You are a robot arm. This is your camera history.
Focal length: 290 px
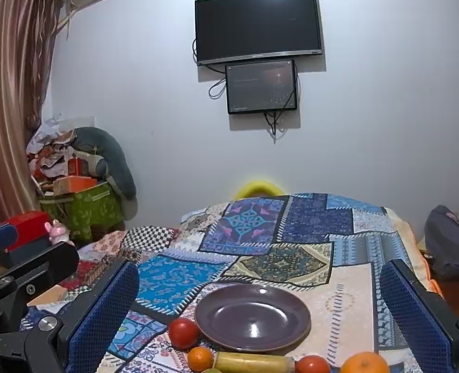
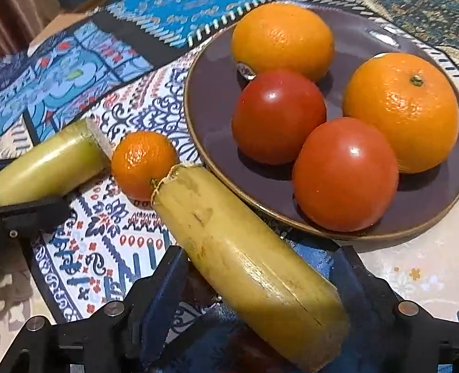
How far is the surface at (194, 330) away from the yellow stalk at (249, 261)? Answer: around 0.05 m
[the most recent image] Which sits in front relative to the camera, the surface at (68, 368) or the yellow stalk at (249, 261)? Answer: the surface at (68, 368)
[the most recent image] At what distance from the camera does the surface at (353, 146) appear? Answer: around 0.10 m
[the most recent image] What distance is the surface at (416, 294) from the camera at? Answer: around 0.11 m
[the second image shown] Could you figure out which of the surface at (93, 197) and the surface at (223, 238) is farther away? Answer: the surface at (93, 197)
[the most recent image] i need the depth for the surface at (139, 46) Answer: around 0.24 m
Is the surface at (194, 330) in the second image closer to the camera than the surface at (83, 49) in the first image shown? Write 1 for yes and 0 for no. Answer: 1
